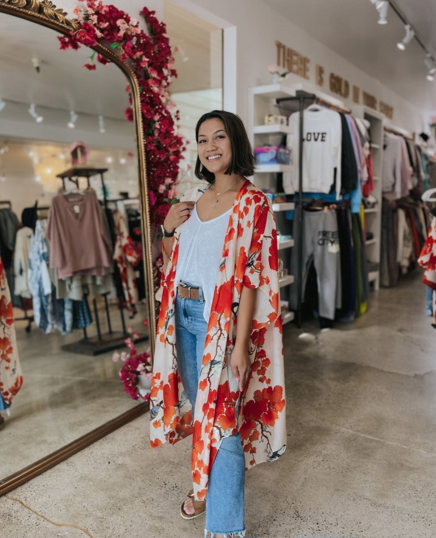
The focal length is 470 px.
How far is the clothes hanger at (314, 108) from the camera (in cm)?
443.8
